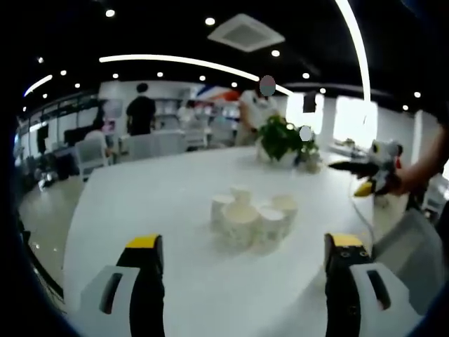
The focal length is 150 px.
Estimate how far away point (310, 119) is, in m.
4.938
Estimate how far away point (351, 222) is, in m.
0.363
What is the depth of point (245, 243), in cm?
29.4
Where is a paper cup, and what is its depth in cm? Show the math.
Location: (240, 217)
Opposite edges: (222, 220), (254, 228)
Apparent size = √((254 - 222)² + (228 - 220)²) = 33 px
Physical size ≈ 6.4 cm
Depth = focal length · physical size / apparent size = 150 · 6.4 / 33 = 29.1 cm
